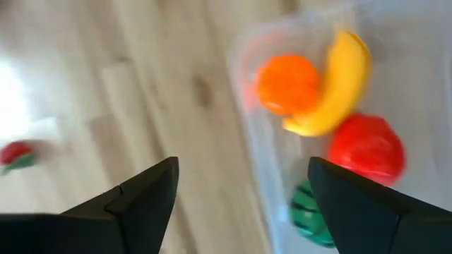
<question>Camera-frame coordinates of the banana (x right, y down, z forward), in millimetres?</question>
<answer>86, -36, 178</answer>
